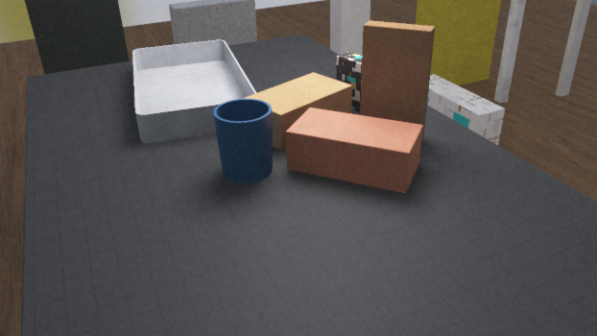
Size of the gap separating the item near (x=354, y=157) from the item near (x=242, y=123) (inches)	0.7
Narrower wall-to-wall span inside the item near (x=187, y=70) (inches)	7.1
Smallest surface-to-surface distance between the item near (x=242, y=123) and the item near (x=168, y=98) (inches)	3.5
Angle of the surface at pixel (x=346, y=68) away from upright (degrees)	0
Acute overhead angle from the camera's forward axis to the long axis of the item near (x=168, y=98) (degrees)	16
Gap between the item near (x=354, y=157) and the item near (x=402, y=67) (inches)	1.9
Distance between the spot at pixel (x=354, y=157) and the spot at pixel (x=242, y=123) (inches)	5.7
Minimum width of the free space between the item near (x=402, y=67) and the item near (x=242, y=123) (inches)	6.0
